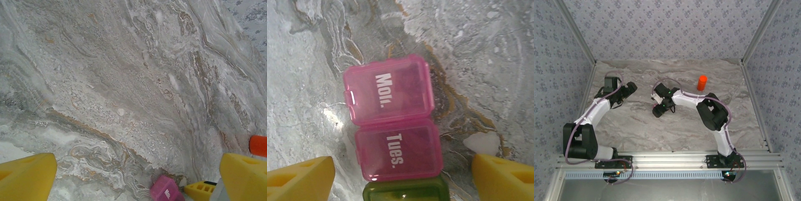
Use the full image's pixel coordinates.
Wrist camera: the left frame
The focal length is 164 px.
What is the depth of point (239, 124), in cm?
40.9
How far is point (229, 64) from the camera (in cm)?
39.3
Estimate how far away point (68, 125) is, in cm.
18.8
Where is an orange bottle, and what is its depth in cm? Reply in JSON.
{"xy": [258, 145], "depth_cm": 41.6}
